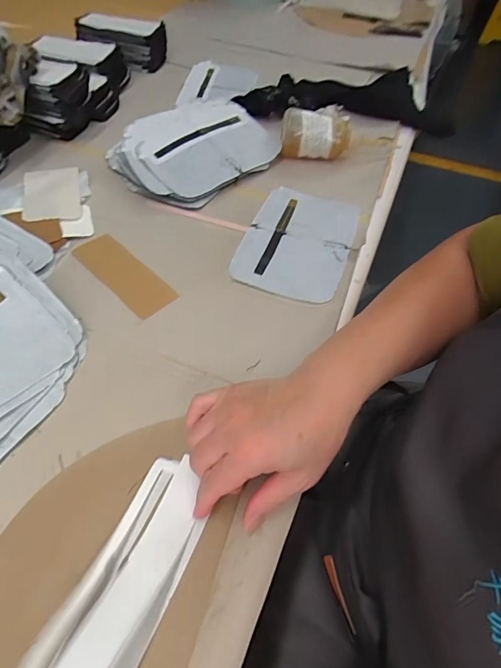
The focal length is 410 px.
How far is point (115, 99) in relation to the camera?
0.696 meters

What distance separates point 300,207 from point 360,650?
1.636 feet

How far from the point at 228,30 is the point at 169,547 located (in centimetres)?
104.4

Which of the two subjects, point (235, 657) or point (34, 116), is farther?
point (34, 116)

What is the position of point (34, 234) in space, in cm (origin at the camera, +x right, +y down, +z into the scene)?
(-26.3, -12.1, 49.5)

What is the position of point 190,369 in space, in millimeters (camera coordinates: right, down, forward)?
(-59, 35, 399)

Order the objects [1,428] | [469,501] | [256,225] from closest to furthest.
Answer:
[469,501] < [1,428] < [256,225]

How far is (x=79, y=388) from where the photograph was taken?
0.388m

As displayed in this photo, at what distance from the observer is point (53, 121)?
608 millimetres

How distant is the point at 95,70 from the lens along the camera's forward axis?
67.8cm

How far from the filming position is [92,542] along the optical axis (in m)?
0.310

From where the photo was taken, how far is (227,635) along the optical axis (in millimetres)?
273

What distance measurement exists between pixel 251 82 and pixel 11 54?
1.428ft

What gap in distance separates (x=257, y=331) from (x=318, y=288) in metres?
0.093

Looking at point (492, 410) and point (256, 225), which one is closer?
point (492, 410)

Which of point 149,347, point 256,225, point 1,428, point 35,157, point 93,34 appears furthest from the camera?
point 93,34

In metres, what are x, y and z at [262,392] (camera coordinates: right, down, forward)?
(0.009, 0.043, 0.299)

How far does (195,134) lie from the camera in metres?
0.596

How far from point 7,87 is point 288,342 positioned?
515 millimetres

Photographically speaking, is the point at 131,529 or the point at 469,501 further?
the point at 131,529

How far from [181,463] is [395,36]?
112.8 cm

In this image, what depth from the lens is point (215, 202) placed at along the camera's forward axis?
0.562 meters

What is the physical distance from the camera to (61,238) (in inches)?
19.49
